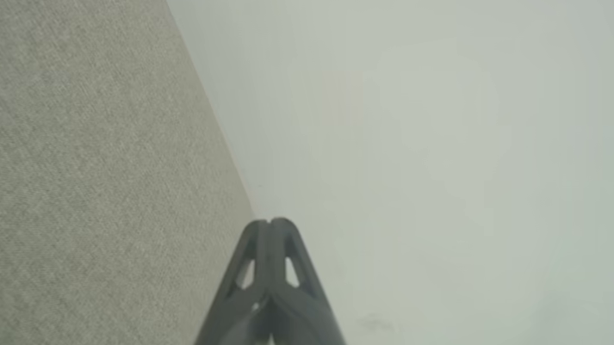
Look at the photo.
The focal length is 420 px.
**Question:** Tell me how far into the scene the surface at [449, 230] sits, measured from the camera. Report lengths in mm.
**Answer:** approx. 764 millimetres

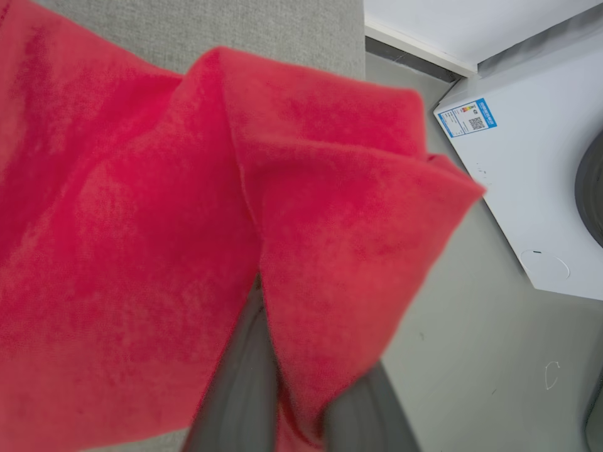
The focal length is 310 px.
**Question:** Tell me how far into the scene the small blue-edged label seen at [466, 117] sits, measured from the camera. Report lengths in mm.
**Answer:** approx. 686 millimetres

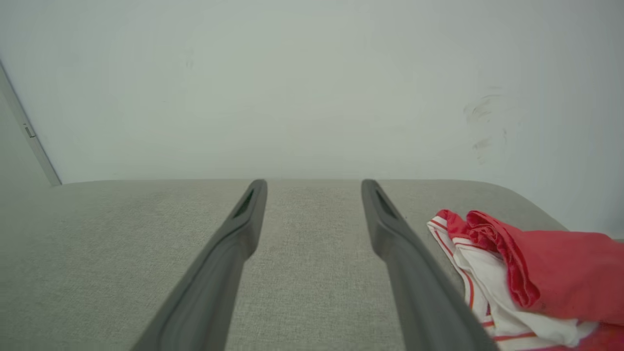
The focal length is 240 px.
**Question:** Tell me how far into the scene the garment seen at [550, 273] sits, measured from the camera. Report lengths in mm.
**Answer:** approx. 207 millimetres

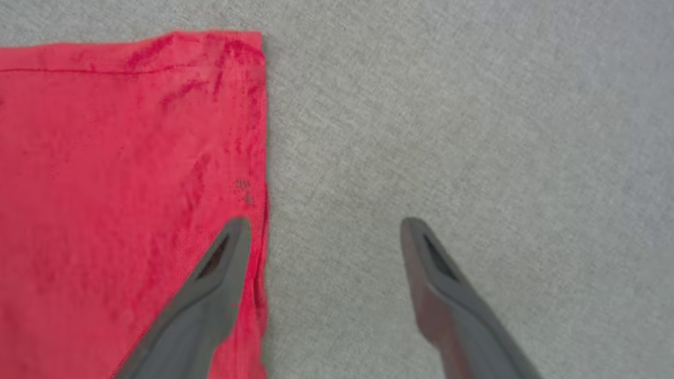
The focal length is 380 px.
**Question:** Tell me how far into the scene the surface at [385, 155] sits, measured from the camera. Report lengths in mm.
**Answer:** approx. 210 millimetres

